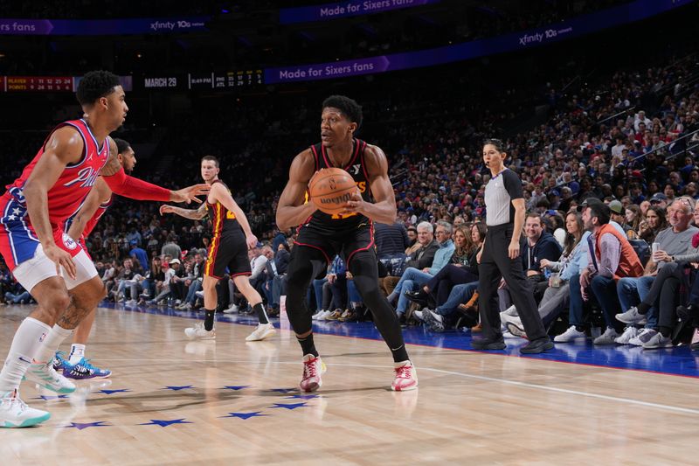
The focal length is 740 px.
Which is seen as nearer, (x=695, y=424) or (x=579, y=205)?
(x=695, y=424)

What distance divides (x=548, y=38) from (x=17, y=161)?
22479 mm

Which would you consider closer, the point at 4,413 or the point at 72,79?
the point at 4,413

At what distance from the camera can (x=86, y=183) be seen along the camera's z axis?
14.0ft

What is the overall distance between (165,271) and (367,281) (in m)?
13.3

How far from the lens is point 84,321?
5.66m

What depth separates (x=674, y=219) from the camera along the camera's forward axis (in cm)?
685

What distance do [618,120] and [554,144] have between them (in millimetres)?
1667

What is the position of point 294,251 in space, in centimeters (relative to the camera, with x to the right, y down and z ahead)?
(-36, 12, 481)

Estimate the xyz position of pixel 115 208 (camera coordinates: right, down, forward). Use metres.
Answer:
(-9.41, -0.99, 29.64)

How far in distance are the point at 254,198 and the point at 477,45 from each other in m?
9.71

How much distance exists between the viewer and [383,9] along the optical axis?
2667 cm

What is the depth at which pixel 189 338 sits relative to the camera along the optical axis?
8.45 metres

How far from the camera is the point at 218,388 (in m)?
4.78

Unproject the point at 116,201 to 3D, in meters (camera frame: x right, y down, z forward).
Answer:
(-9.63, -1.30, 30.44)

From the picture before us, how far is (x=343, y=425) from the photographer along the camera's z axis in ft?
11.7

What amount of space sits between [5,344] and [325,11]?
2283 cm

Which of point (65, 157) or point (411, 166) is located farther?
point (411, 166)

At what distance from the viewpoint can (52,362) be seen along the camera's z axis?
18.0ft

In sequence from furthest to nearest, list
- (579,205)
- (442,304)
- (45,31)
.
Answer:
(45,31) → (579,205) → (442,304)

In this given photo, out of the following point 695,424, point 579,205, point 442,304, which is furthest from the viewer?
point 579,205

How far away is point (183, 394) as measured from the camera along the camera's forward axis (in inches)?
180

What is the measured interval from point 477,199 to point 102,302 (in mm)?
9953
